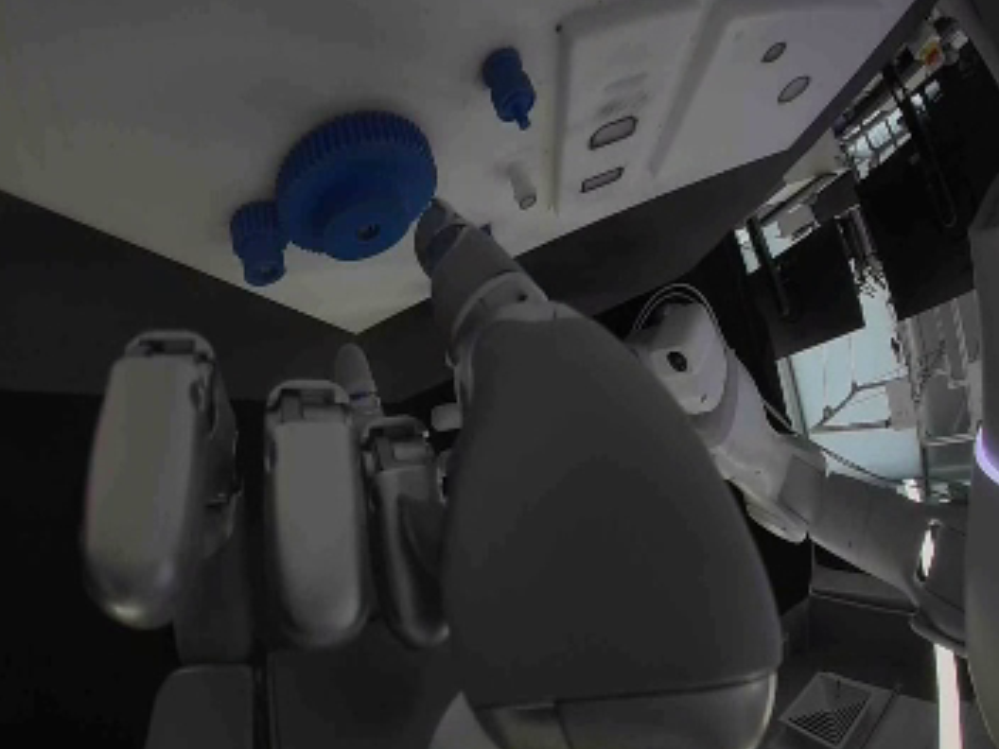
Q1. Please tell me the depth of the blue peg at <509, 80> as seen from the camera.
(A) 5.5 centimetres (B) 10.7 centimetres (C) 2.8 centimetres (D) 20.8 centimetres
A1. (B)

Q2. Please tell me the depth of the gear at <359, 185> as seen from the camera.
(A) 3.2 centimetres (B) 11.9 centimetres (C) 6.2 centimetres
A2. (B)

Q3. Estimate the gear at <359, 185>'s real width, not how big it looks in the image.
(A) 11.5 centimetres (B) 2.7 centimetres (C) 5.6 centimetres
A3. (C)

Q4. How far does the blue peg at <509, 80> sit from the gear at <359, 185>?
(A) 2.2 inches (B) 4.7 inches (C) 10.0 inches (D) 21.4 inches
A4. (A)

